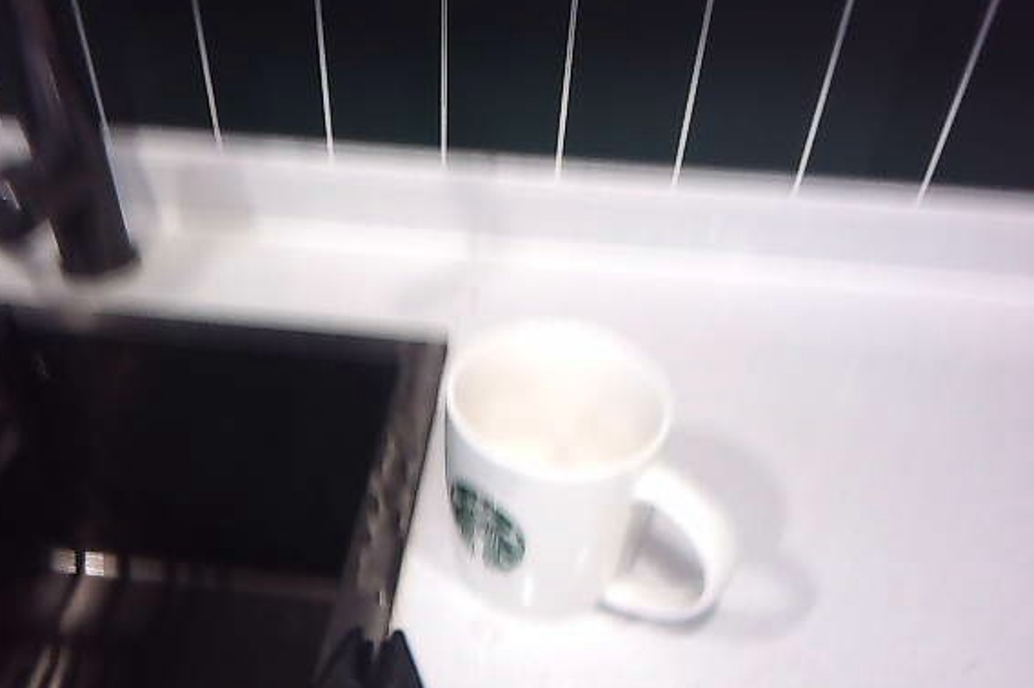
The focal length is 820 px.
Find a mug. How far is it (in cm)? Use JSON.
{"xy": [558, 409], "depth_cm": 35.6}
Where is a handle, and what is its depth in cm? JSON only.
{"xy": [664, 491], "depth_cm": 29.6}
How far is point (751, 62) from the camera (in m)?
0.49
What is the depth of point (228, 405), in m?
0.49
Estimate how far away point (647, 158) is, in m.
0.54
